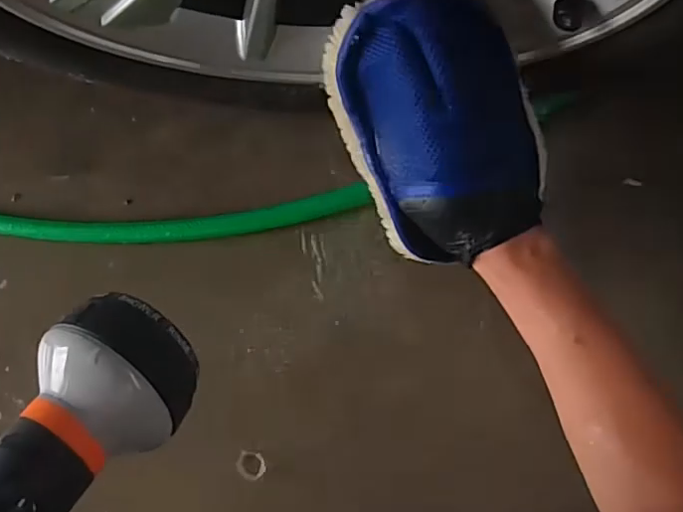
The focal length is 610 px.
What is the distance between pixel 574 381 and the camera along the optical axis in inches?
15.40

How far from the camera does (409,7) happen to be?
369 mm

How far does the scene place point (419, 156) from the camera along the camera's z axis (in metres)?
0.41

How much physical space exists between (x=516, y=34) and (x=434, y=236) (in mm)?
161

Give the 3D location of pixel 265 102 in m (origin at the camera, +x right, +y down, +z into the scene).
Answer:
(-0.071, -0.145, 0.562)

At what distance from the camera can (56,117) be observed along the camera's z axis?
61.3 cm

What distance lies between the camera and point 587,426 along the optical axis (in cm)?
38.8

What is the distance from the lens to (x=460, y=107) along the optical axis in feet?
1.26

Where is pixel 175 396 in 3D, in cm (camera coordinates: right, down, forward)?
(-5.6, 4.8, 20.0)

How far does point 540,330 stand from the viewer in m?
0.41

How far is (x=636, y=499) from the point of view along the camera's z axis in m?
0.35

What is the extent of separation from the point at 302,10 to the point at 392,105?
116 millimetres

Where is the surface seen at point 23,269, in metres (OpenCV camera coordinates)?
(-0.346, 0.015, 0.603)

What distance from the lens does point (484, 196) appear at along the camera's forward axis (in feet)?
1.33
